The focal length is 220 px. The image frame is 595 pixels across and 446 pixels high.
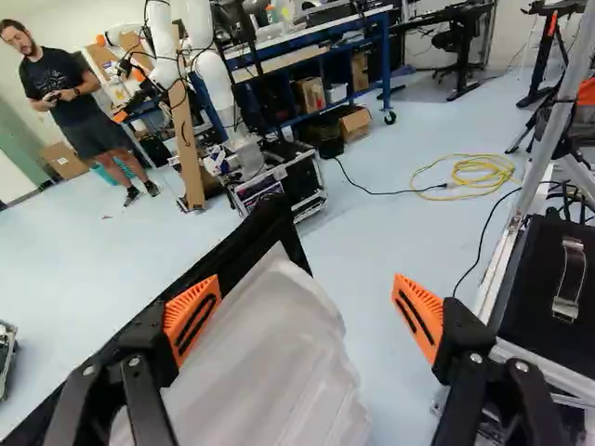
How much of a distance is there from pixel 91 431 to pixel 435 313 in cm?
17.2

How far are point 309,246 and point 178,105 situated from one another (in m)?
1.468

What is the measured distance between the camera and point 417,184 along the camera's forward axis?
5.205ft

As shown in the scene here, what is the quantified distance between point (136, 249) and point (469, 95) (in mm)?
3905

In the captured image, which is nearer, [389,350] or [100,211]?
[389,350]

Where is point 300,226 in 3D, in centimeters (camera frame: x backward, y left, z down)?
(-154.1, 3.9, -4.0)

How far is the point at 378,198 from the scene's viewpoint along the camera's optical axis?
5.159ft

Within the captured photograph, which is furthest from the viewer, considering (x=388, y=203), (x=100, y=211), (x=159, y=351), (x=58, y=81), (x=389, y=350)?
(x=100, y=211)

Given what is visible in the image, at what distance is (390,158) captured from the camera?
1955 mm

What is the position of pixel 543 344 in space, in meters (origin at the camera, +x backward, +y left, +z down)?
(-0.305, -0.340, 0.161)

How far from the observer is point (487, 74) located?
120.81 inches

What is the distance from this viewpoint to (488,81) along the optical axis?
9.381 ft

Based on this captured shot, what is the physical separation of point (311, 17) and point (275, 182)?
1.538 meters

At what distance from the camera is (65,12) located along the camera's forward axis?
3.822 metres

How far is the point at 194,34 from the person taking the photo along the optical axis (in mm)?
1042

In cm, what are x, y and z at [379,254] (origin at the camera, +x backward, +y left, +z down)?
(-120.8, -40.0, 12.0)

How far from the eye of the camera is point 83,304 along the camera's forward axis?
1455 millimetres

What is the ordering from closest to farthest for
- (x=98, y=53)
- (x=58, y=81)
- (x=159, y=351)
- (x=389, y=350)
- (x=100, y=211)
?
(x=159, y=351) < (x=389, y=350) < (x=58, y=81) < (x=100, y=211) < (x=98, y=53)

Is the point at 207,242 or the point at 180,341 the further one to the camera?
the point at 207,242

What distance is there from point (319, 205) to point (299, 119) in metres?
1.114

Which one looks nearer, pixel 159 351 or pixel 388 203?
pixel 159 351

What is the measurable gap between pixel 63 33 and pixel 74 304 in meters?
5.869

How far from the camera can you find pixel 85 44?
13.727 feet
